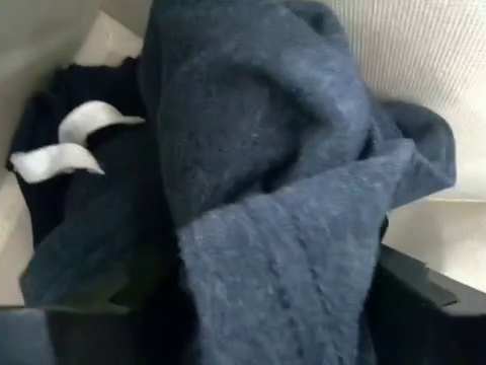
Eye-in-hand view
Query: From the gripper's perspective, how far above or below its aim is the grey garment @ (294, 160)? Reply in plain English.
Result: Move 3.3 centimeters up.
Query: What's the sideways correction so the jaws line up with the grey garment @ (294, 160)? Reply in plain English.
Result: About 0.4 centimeters right, I think.
